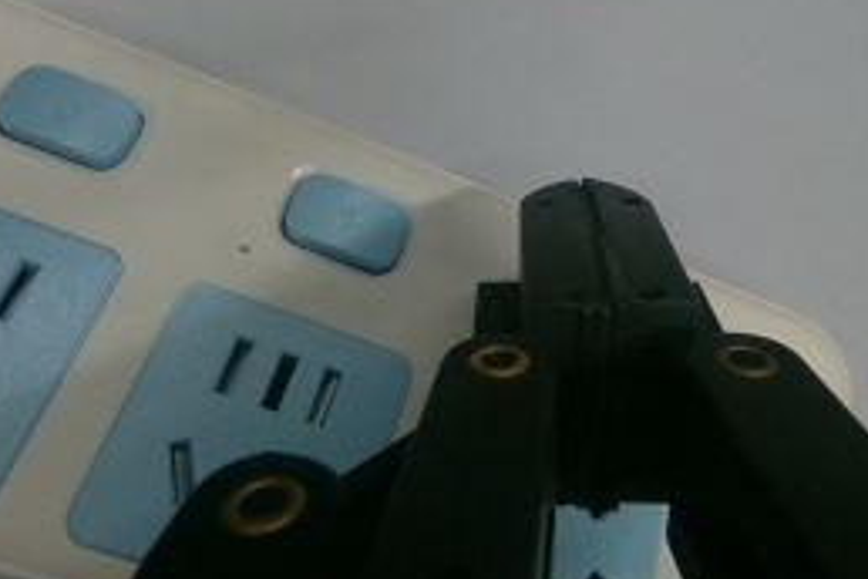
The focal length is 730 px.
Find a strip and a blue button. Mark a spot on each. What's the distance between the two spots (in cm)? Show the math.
Strip: pixel (220, 281), depth ~ 10.3 cm
Blue button: pixel (344, 220), depth ~ 11.1 cm
Offset across the image ~ 1.8 cm
Depth offset = 11.1 - 10.3 = 0.8 cm
Total distance = sqrt(offset across the image**2 + depth offset**2) = sqrt(1.8**2 + 0.8**2) = 2.0 cm
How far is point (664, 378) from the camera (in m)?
0.080
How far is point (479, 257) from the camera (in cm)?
11.7
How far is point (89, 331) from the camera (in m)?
0.095
